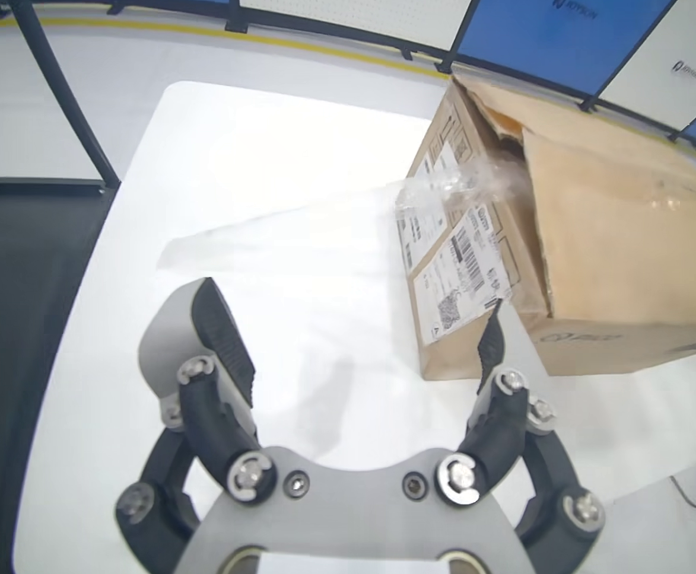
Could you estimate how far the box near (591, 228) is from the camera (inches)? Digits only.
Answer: 6.7
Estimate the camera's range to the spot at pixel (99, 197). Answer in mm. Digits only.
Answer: 490
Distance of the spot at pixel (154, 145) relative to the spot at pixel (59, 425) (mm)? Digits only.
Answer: 314
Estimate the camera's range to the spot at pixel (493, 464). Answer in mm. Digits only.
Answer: 63
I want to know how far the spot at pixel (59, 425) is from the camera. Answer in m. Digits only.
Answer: 0.202
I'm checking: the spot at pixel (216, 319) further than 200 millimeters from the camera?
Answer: Nope.
